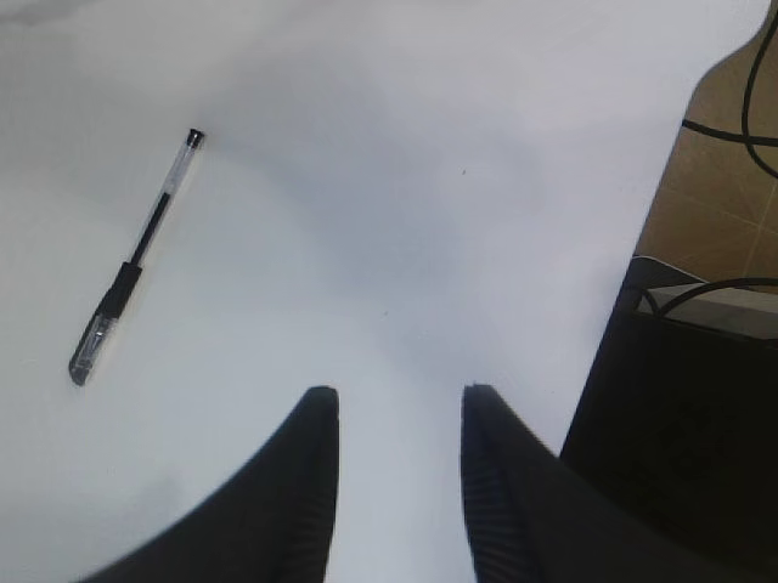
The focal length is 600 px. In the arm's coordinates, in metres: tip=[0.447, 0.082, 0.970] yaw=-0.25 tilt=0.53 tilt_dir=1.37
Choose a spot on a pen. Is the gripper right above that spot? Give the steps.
Pen: at (110, 310)
Where the gripper would land: (405, 392)
Error right in the picture ≈ -0.158 m
Error up in the picture ≈ 0.042 m
Picture right, in the arm's axes = (cos(yaw), sin(yaw)) = (cos(-0.25), sin(-0.25)) = (0.969, -0.247)
Picture up, in the arm's axes = (-sin(yaw), cos(yaw)) = (0.247, 0.969)
Move = error right × picture right + error up × picture up = -0.158 × (0.969, -0.247) + 0.042 × (0.247, 0.969) = (-0.143, 0.080) m
Goal = tip + move = (0.447, 0.082) + (-0.143, 0.080) = (0.304, 0.162) m
Length of the move = √((-0.143)² + 0.080²) = 0.164 m
Lined up (within 0.02 m)? 0.164 ≥ 0.02, so no
